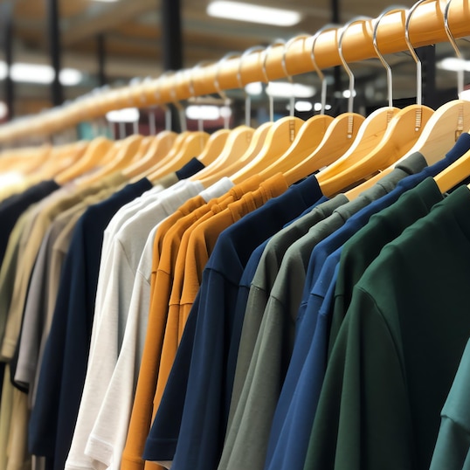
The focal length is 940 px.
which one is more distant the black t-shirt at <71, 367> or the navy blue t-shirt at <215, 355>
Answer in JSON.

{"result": "black t-shirt"}

